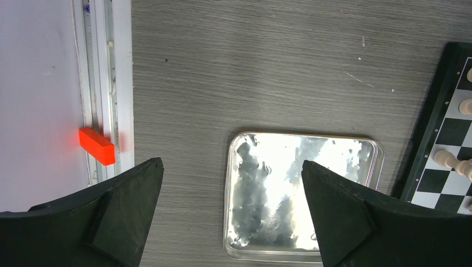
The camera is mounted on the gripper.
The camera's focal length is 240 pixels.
For 'the gripper does not have the orange block @ (97, 146) on its ___ side' to be inaccurate in the camera view, which word goes in the blank, right or left? -> Left.
Which side border of the image, right or left, has more space between it and the orange block @ (97, 146)? -> Right.
Moving the board @ (436, 188) which way, right or left, would make it more off-centre in the picture? -> Right.
